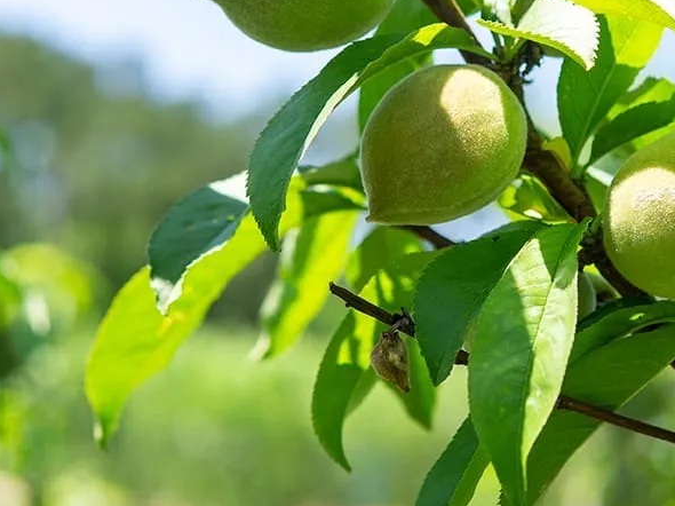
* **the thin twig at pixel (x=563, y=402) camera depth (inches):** 17
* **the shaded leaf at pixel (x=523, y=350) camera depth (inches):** 15
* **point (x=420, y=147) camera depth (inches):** 17
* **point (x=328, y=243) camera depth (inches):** 21
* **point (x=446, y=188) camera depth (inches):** 17
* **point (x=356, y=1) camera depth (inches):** 17
